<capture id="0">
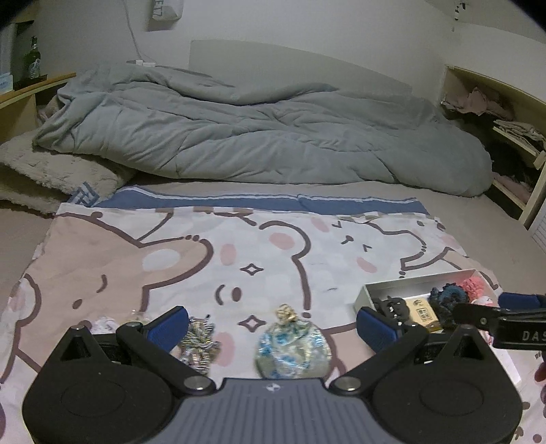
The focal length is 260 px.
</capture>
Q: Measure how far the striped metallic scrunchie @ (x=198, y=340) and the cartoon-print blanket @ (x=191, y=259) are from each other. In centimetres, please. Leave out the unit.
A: 17.3
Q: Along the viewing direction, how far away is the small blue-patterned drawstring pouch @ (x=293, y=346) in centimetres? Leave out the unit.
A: 29.6
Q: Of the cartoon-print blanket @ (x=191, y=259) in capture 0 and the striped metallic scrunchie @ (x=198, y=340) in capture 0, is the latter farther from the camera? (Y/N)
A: N
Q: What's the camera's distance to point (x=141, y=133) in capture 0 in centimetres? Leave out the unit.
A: 52.5
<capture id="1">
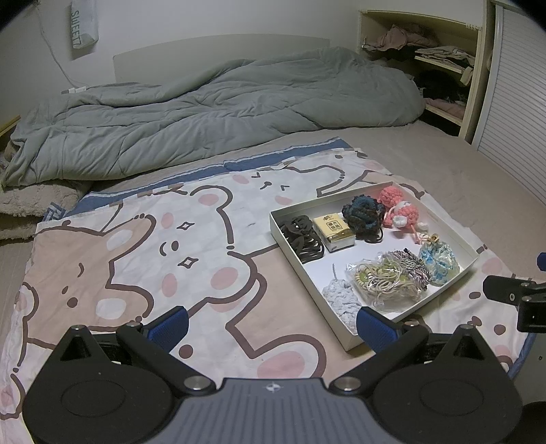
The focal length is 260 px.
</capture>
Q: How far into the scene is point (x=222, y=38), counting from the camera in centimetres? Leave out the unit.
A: 91.6
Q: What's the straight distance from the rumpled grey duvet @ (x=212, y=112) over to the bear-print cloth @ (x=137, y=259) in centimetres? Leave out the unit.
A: 59.9
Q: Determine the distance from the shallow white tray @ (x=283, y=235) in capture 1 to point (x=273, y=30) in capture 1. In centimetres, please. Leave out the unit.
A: 126.6
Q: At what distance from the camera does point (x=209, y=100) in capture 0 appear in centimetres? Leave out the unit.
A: 78.1
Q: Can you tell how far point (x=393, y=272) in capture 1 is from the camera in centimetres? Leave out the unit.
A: 35.5
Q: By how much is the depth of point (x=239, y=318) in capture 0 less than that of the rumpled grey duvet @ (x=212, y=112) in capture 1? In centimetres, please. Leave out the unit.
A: 43.7
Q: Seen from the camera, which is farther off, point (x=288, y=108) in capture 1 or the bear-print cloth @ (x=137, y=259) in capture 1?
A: point (x=288, y=108) in capture 1
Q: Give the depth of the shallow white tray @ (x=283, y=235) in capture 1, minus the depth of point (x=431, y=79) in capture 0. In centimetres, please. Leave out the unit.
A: -63.4
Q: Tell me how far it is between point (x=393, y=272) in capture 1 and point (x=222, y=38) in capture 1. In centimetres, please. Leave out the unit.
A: 128.1
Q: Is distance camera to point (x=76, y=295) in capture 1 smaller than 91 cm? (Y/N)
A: Y
